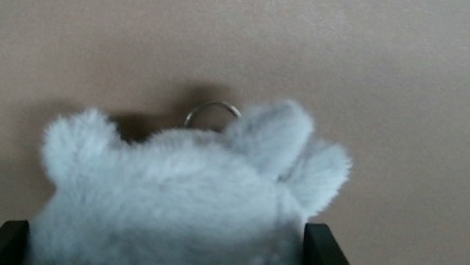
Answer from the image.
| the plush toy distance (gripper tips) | 4.3 cm |
